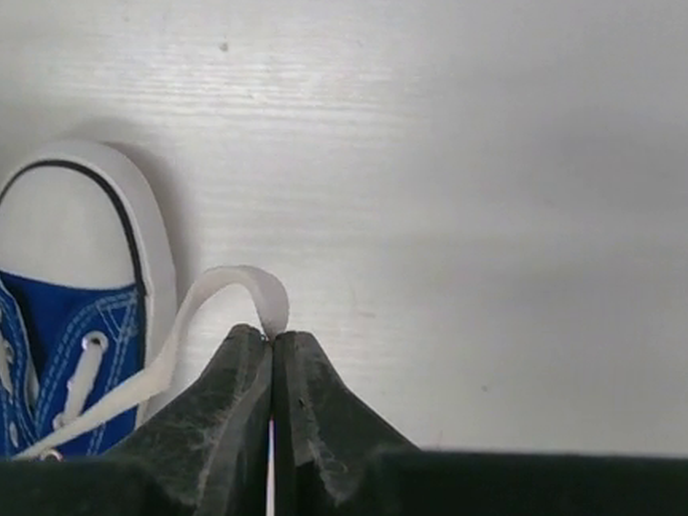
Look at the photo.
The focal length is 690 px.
(1) Point to the shoe.
Solution: 61,338
